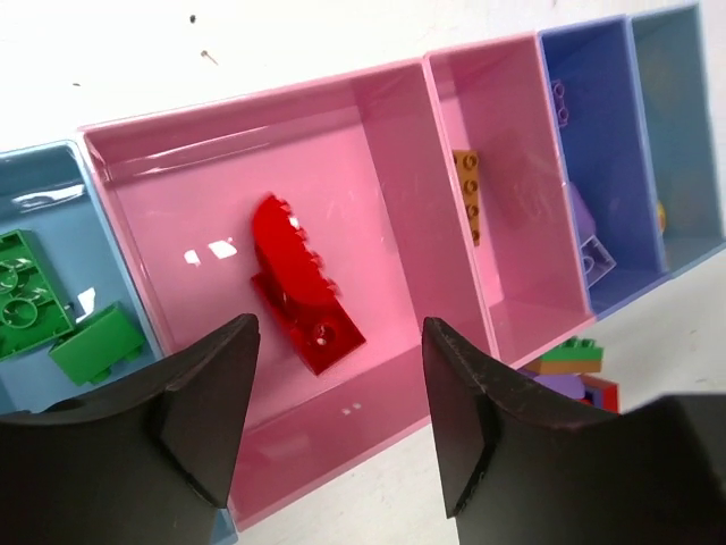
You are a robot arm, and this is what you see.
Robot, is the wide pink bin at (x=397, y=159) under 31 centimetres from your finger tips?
Yes.
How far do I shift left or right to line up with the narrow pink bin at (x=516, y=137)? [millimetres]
Right by 102 millimetres.
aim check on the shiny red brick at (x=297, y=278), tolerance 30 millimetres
No.
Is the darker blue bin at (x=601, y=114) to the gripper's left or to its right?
Right.
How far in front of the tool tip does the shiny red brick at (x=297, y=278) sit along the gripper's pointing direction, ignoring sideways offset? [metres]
0.056 metres.
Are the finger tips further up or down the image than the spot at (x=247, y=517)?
Up.
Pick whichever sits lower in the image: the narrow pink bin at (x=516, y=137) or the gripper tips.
The gripper tips.
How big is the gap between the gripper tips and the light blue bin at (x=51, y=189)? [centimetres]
15.7 centimetres.
